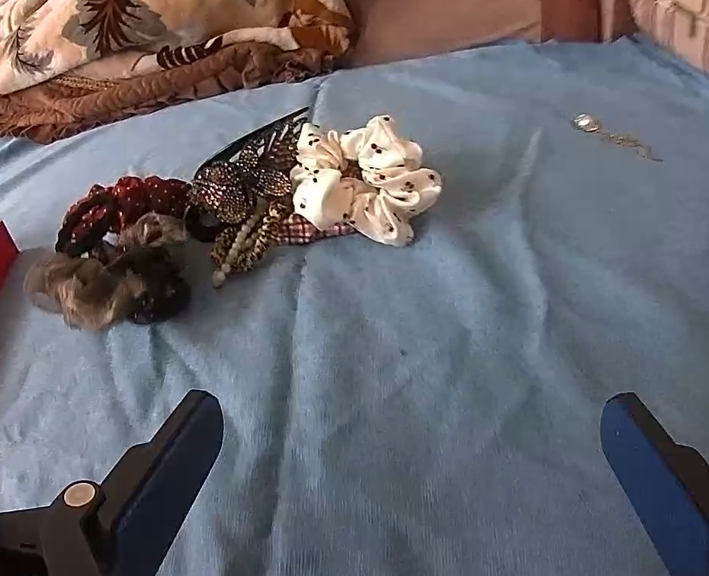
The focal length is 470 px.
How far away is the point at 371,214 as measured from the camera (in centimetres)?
27.2

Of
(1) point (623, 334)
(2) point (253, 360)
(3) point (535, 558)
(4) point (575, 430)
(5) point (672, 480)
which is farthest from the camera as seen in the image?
(2) point (253, 360)

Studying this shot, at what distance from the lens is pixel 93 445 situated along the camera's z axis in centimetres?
20.9

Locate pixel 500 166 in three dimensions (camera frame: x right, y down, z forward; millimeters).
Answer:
(106, -89, 323)

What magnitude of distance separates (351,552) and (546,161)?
293 millimetres

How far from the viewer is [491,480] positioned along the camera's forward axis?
17.1 cm

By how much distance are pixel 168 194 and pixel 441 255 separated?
0.193m

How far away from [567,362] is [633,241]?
0.105 metres

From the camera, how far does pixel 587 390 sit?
0.189 meters

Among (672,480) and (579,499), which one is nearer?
(672,480)

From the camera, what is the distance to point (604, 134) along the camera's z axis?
33.8 cm

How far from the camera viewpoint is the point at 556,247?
0.256m

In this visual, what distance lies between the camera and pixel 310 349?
0.783ft

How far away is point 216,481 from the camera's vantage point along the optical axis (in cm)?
19.0

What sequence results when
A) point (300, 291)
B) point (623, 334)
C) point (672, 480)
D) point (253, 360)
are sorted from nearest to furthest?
point (672, 480)
point (623, 334)
point (253, 360)
point (300, 291)

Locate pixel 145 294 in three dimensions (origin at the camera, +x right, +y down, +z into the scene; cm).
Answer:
(-11.5, 0.5, 23.9)

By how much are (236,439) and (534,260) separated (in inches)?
7.30

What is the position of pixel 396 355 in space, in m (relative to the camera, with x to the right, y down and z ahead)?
(0.020, 0.033, 0.226)

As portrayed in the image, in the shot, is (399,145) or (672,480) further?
(399,145)

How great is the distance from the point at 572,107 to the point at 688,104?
0.468 feet

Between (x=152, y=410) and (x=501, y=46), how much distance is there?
0.536m

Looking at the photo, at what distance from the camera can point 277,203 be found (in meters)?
0.290

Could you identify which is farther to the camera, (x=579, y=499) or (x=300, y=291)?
(x=300, y=291)
